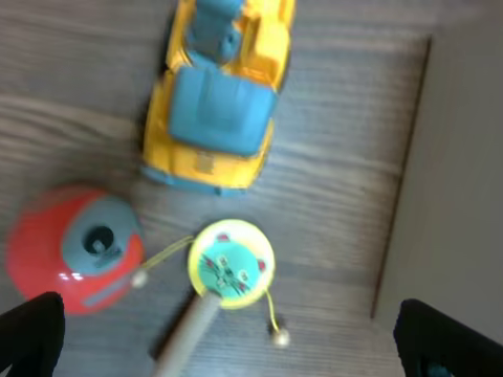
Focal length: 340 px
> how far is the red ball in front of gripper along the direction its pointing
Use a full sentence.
Projected onto the approach axis, the distance from the fingertips to the red ball comes to 4.2 centimetres.
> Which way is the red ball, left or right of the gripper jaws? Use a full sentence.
The red ball is positioned to the gripper's left.
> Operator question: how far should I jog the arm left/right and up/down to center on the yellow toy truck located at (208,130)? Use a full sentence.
The sideways and vertical offset from the gripper's axis to the yellow toy truck is 0.9 centimetres left and 3.5 centimetres up.
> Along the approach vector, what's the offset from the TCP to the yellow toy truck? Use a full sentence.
Projected onto the approach axis, the distance from the fingertips to the yellow toy truck comes to 5.7 centimetres.
